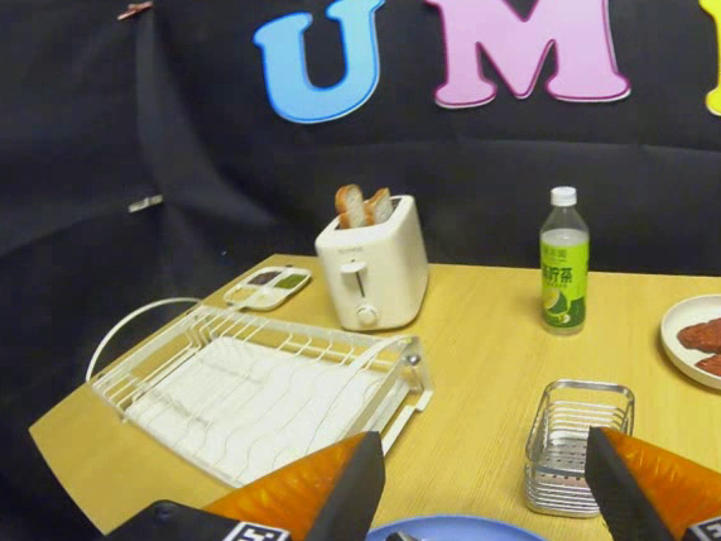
The distance between the camera and pixel (243, 139) comes out to 0.939 meters.
The scene depth at pixel (192, 415) is 0.509 meters.
The distance between the lens and pixel (518, 282) is 0.658 meters.
Of pixel (238, 180) and pixel (520, 515), the shallower in depth is pixel (520, 515).
Taking depth into account, pixel (518, 282) and pixel (243, 139) are 0.737 meters apart.
Pixel (192, 415) lies at a distance from pixel (284, 408) of about 0.152 meters.
